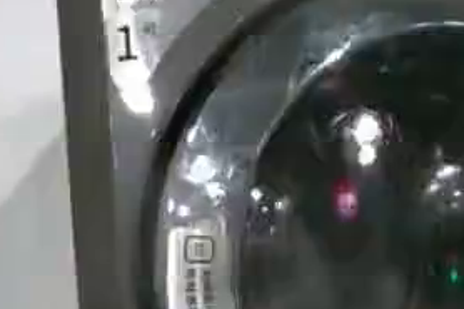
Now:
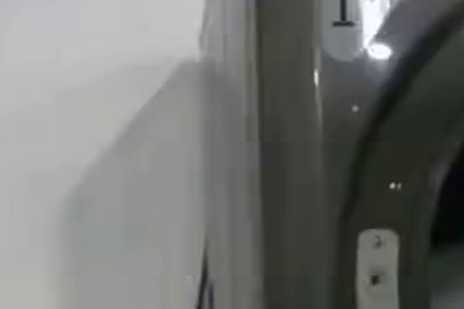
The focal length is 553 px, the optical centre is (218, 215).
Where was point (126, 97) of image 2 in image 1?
[36, 130]
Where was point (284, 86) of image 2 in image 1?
[84, 114]
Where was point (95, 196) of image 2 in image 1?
[10, 226]
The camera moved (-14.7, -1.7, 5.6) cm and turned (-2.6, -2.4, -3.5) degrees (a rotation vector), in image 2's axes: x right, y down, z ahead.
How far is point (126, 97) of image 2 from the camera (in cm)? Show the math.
Match in image 1: (36, 130)
Lens distortion: small
Without the rotation = (36, 130) rotated by (2.6, 2.4, 3.5) degrees = (66, 95)
Parallax in x = 66 − 126 = -60 px
Pixels from centre = 66 − 218 = -152 px
Depth = (focal length × move right − pixels from centre × move ahead) ÷ parallax = (553 × (-14.7) − (-152) × 5.6) ÷ (-60) = (-8129.1 − (-851.2)) ÷ (-60) = -7277.9 ÷ (-60) = 121.3 cm
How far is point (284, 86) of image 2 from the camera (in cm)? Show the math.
Match in image 1: (84, 114)
Lens distortion: small
Without the rotation = (84, 114) rotated by (2.6, 2.4, 3.5) degrees = (114, 82)
Parallax in x = 114 − 284 = -170 px
Pixels from centre = 114 − 218 = -104 px
Depth = (focal length × move right − pixels from centre × move ahead) ÷ parallax = (553 × (-14.7) − (-104) × 5.6) ÷ (-170) = (-8129.1 − (-582.4)) ÷ (-170) = -7546.7 ÷ (-170) = 44.4 cm
